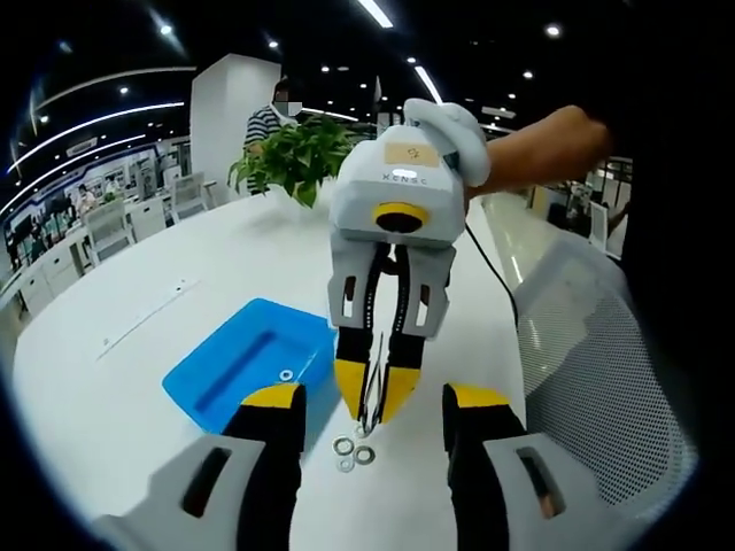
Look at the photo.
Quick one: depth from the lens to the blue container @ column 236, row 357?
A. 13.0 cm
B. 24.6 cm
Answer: B.
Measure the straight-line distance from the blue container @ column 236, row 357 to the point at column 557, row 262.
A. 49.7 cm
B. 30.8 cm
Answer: A.
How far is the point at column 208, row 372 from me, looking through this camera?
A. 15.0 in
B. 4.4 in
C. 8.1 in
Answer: C.
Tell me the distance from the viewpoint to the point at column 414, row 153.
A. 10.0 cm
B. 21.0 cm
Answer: A.
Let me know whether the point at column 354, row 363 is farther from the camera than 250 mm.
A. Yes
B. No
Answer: B.
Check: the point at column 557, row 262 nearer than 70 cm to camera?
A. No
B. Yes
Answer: B.
